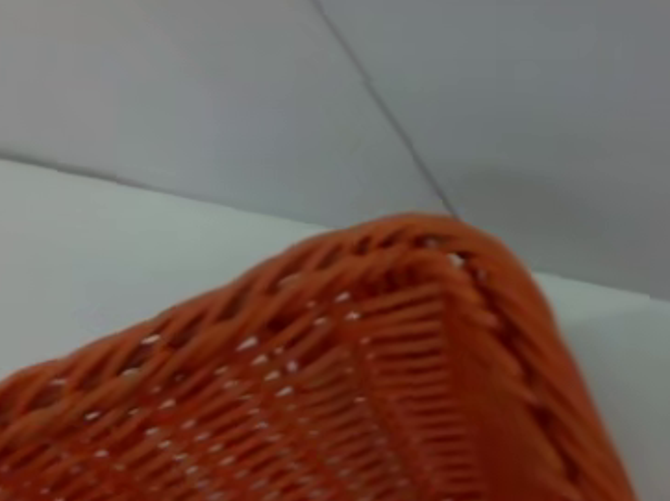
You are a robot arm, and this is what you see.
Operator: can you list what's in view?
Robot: there's an orange woven basket on a white surface, with pale grey panels behind it.
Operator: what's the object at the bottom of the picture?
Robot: it's an orange woven basket.
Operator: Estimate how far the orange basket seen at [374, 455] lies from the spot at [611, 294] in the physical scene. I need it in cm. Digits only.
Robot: 10
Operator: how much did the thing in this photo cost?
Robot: can't tell from a photo
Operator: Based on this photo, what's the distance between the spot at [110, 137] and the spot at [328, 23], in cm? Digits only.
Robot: 18
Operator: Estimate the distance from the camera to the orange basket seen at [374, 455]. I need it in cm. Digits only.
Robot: 30
